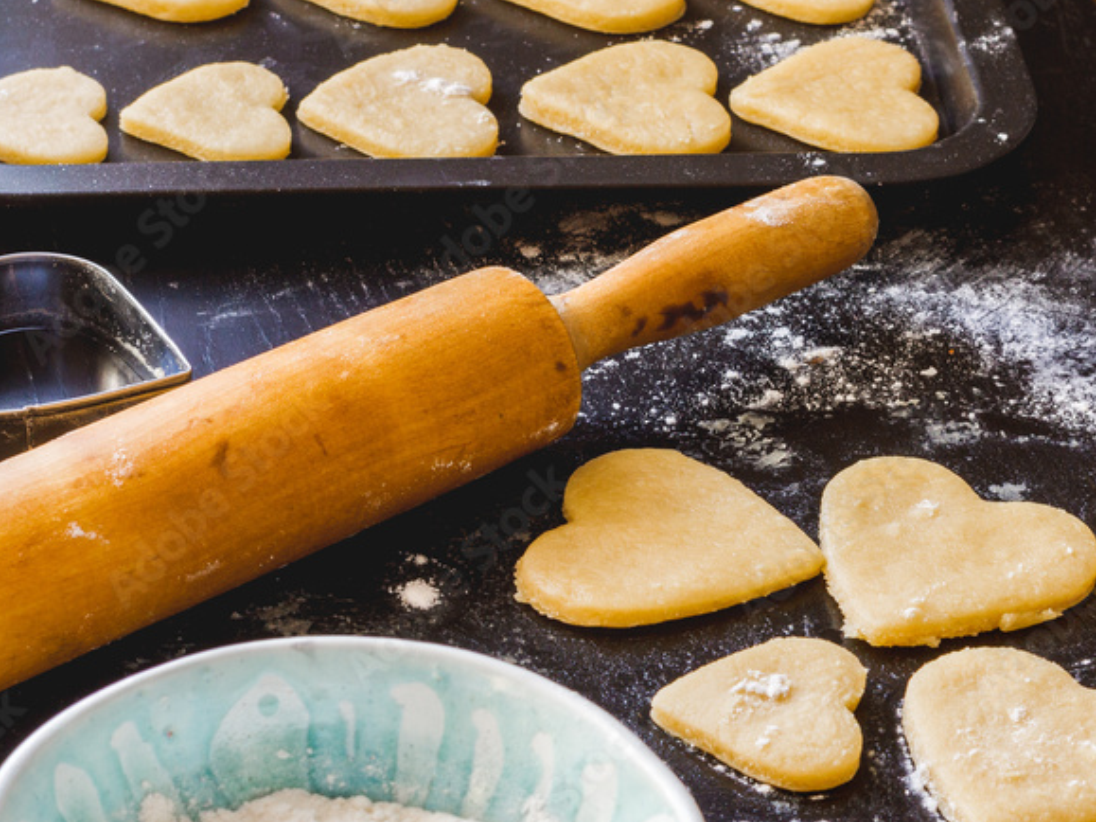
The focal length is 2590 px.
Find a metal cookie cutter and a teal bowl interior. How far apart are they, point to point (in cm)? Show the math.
Metal cookie cutter: at (21, 364), depth ≈ 57.5 cm
Teal bowl interior: at (353, 752), depth ≈ 46.1 cm
Gap in the image plane ≈ 11.5 cm
Depth gap = 57.5 - 46.1 = 11.4 cm
Distance = √(gap in the image plane² + depth gap²) = √(11.5² + 11.4²) = 16.2 cm
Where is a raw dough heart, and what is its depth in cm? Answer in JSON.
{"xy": [1047, 749], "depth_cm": 50.5}
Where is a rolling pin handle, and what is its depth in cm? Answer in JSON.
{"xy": [722, 266], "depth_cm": 58.4}
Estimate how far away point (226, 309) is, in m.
0.622
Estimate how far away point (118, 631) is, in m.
0.509
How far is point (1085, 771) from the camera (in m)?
0.501
